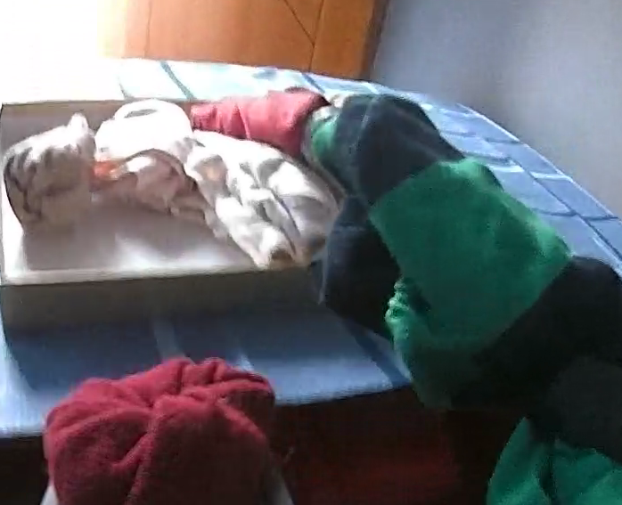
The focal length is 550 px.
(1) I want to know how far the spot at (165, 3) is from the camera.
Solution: approx. 47.2 in
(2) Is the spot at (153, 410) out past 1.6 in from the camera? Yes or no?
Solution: yes
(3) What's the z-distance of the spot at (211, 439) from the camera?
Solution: approx. 3.4 in
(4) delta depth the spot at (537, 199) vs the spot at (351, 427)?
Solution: approx. 15.5 in
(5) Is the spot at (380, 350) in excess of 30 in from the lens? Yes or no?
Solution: no
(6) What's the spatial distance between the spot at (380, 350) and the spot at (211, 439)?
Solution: approx. 8.0 in
